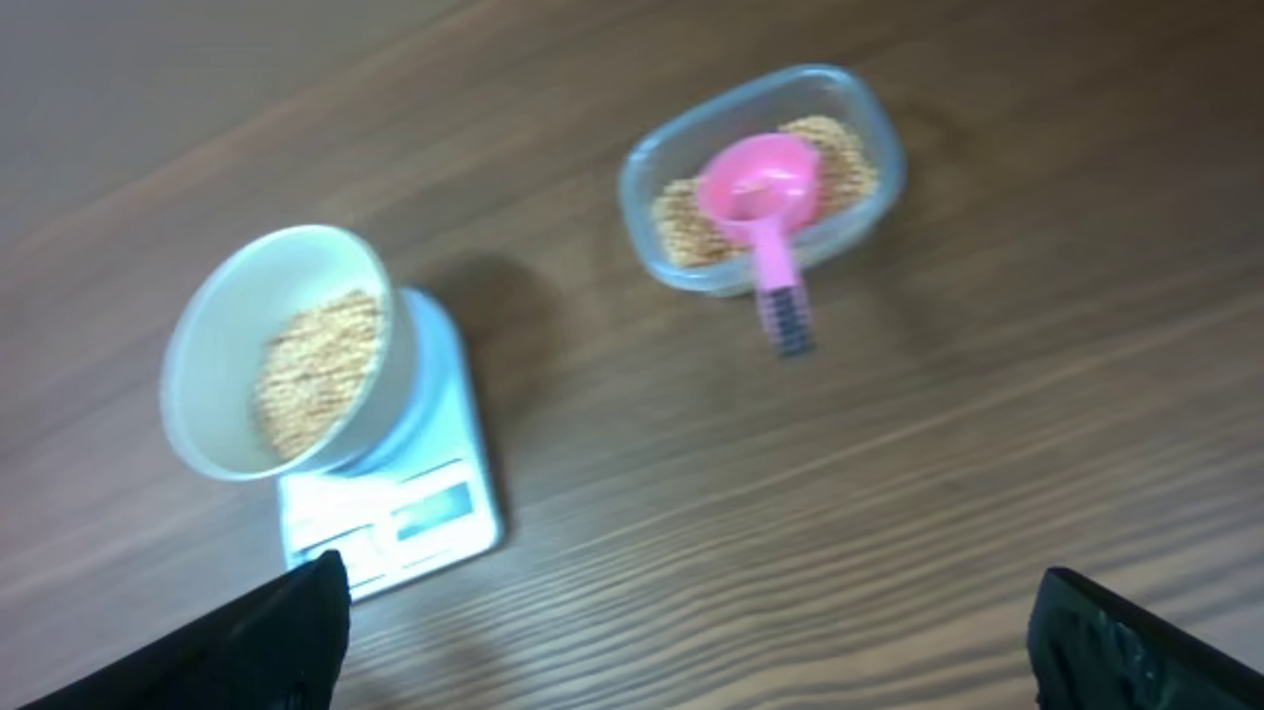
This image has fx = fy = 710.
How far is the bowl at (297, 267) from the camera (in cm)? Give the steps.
Actual size: about 16.8 cm
Edges: (165, 366), (414, 336)
Size in the image = sqrt((414 - 165)^2 + (366 - 336)^2) = 251 px
Depth = focal length * actual size / size in the image = 710 * 16.8 / 251 = 47.5 cm
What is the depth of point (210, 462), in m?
0.429
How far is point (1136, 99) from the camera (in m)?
0.445
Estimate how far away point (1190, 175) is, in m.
0.421
